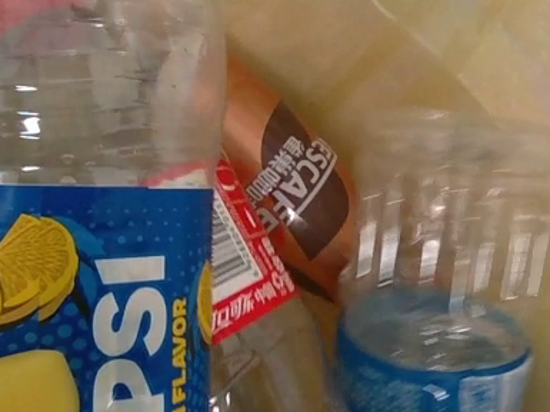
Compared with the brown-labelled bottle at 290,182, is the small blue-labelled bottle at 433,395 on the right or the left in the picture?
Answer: Right.
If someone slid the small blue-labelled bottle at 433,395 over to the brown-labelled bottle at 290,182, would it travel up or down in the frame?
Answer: Up.
